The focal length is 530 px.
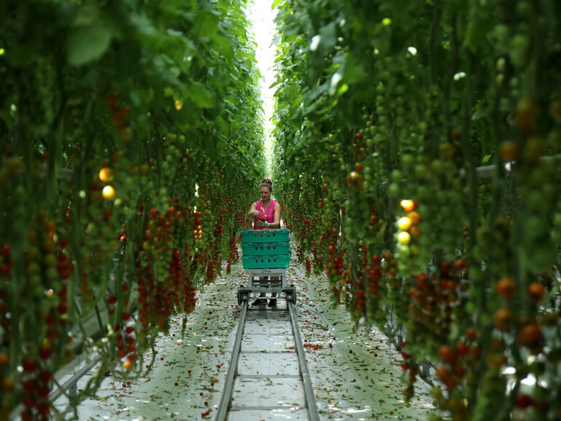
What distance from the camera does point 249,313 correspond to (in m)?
6.43

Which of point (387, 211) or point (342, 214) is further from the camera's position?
point (342, 214)

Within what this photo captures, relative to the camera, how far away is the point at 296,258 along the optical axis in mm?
12420

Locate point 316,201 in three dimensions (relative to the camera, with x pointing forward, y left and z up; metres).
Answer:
(7.04, -0.48, 0.11)

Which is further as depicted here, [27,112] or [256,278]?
[256,278]

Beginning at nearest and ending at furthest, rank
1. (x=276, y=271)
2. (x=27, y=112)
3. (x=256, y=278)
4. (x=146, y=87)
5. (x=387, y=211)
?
(x=27, y=112) → (x=146, y=87) → (x=387, y=211) → (x=276, y=271) → (x=256, y=278)

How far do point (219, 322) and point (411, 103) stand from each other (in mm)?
4616

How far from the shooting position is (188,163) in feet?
12.4

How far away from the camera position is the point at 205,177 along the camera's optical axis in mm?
4731

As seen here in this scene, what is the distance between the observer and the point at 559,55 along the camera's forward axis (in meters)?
1.05

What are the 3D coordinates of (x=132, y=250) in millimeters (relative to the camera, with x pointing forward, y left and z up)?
(2332, 651, -177)

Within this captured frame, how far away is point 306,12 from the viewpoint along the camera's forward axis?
219 cm

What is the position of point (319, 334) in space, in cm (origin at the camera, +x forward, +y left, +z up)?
(539, -40, -125)

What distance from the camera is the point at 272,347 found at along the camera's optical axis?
195 inches

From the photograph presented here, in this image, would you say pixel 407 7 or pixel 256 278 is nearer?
pixel 407 7

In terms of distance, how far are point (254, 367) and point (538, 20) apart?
381cm

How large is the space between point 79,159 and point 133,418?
2050 millimetres

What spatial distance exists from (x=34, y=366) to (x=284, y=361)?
3404 millimetres

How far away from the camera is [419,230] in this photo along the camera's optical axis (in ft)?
4.61

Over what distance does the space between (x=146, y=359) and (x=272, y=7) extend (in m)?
3.12

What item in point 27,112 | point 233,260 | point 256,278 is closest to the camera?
point 27,112

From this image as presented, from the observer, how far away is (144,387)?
3.83 m

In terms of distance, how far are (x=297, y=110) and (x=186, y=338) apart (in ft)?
9.40
